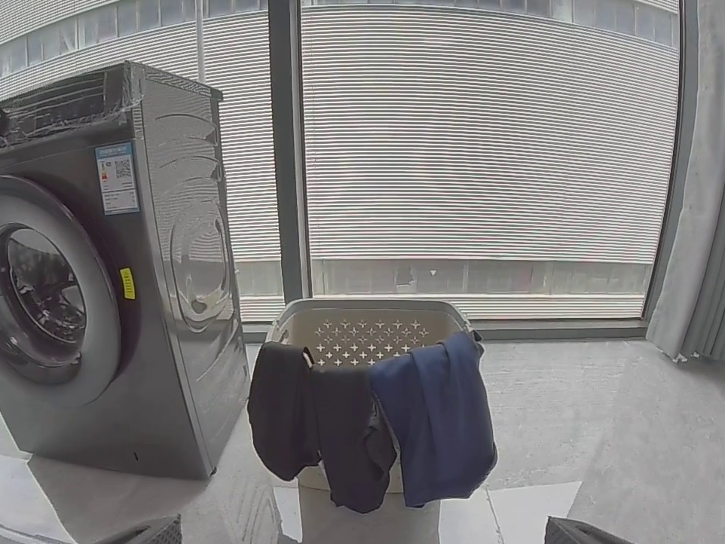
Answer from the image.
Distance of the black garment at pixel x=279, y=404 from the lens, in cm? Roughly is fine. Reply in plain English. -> From the lens, the black garment at pixel x=279, y=404 is about 65 cm away.
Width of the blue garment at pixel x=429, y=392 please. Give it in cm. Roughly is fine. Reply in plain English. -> To fit around the blue garment at pixel x=429, y=392, the fingers should spread 17 cm.
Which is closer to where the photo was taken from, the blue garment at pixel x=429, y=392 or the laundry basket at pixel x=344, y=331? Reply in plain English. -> Of the blue garment at pixel x=429, y=392 and the laundry basket at pixel x=344, y=331, nearest the camera position is the blue garment.
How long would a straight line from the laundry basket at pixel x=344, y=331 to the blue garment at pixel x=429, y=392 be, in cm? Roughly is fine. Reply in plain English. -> A straight line from the laundry basket at pixel x=344, y=331 to the blue garment at pixel x=429, y=392 would be 33 cm long.
